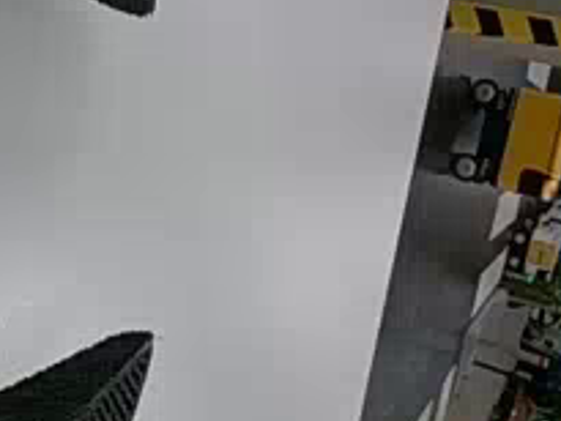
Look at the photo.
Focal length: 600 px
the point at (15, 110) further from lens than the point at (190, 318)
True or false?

False.

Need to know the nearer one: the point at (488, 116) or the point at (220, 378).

It's the point at (220, 378).

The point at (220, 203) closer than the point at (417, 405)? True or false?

True.

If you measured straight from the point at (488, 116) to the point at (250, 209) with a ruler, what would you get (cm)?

About 407.3 centimeters apart.

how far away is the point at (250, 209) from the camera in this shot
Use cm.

Roughly 34.5 centimeters from the viewpoint.

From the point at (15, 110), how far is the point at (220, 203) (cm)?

Best guess: 12.7 centimeters.

